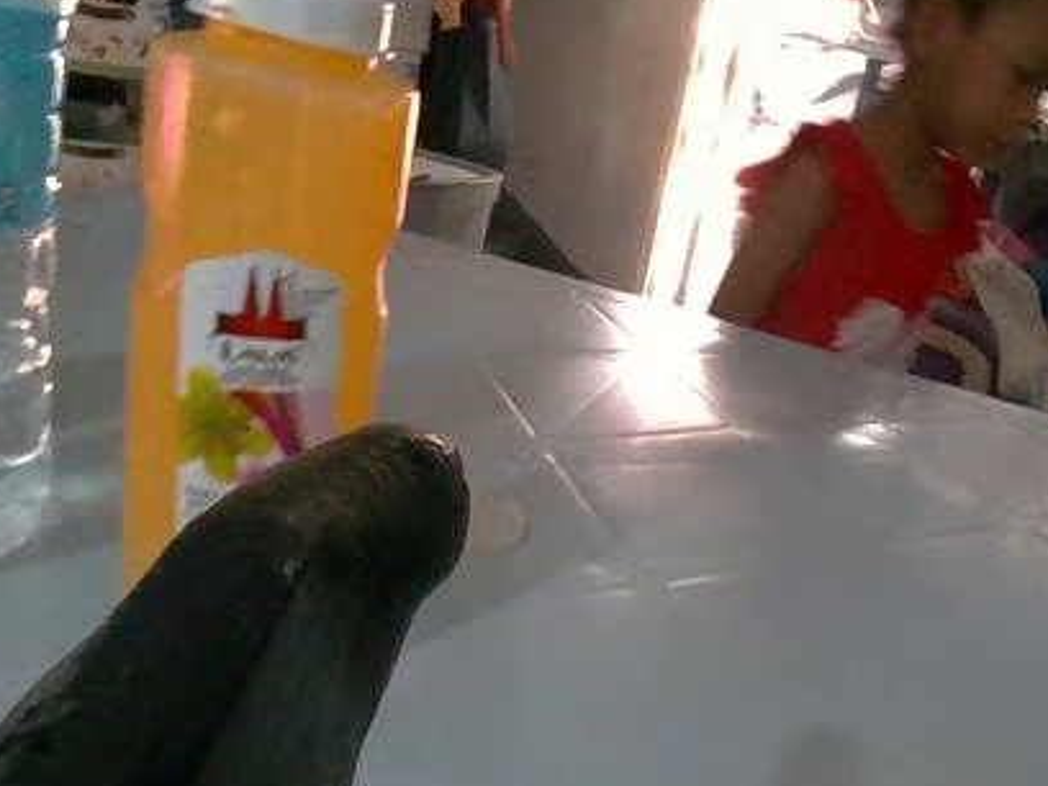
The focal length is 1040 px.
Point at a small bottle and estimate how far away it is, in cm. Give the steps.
Location: (278, 119)
Edges: (148, 216), (396, 233)
Apparent span = √((396 − 148)² + (233 − 216)²) = 249 px
Real span ≈ 4.9 cm
Distance from the camera = focal length × real span ÷ apparent span = 1040 × 4.9 ÷ 249 = 20.5 cm
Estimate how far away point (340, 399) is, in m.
0.229
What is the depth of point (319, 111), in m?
0.204
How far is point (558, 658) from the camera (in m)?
0.300
